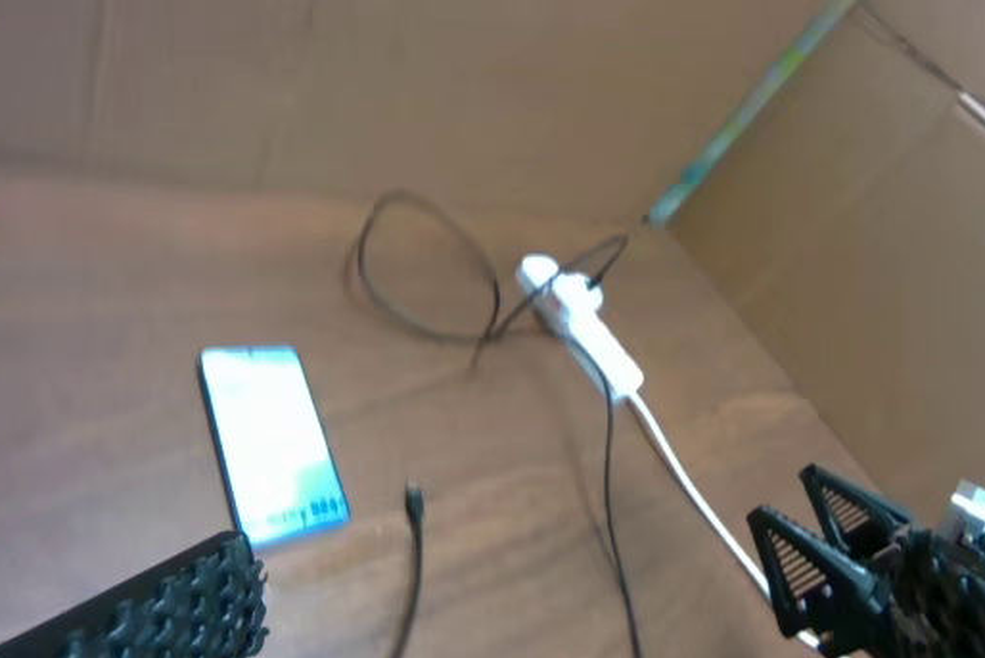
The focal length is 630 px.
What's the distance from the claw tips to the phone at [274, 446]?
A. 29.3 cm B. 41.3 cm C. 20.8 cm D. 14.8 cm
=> B
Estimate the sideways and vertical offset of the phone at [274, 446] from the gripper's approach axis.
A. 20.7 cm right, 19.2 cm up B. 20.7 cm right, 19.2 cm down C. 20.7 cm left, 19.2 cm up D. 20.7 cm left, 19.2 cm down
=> D
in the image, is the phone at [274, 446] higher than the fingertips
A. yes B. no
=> A
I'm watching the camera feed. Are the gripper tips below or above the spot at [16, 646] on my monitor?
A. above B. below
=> A
